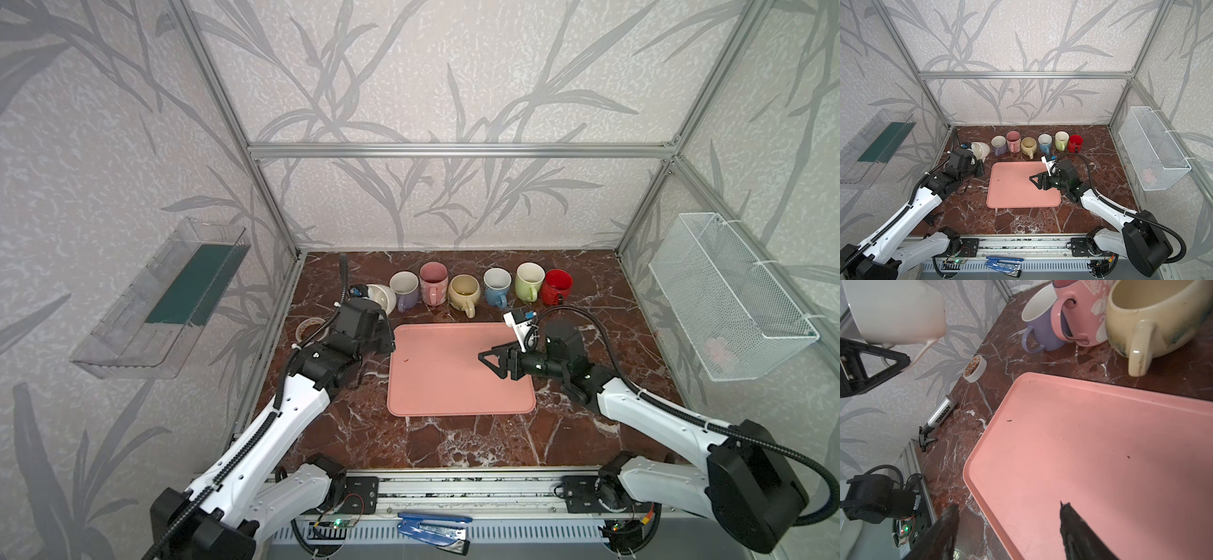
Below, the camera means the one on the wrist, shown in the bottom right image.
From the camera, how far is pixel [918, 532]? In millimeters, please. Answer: 339 millimeters
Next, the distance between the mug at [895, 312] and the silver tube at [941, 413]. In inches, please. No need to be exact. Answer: 14 inches
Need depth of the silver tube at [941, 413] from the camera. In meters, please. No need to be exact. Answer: 0.49 meters
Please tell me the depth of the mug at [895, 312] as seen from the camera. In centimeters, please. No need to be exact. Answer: 18 centimeters
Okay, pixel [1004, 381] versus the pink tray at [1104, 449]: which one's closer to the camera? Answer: the pink tray at [1104, 449]
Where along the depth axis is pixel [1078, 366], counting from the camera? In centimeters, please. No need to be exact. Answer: 31 centimeters
